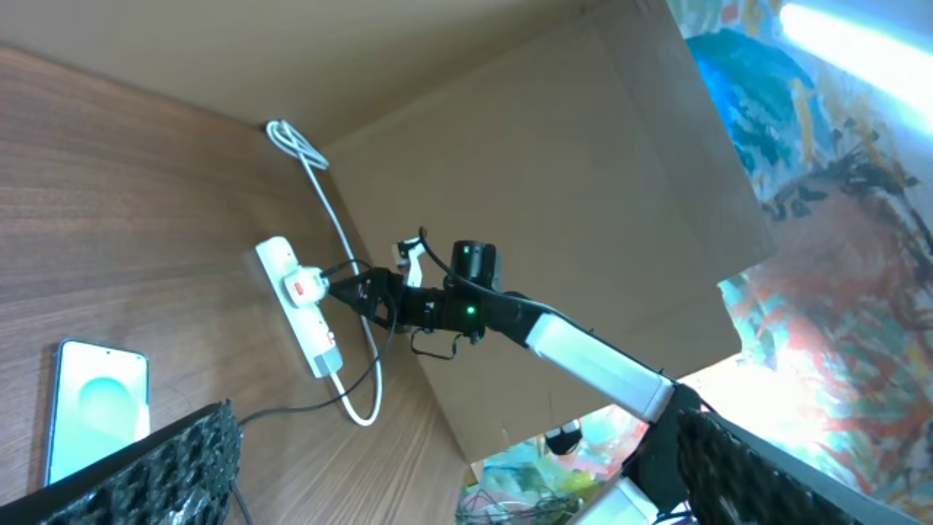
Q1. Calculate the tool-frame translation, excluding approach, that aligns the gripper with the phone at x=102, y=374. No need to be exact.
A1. left 11 in; down 6 in

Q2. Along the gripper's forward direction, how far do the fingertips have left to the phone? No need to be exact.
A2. 8 in

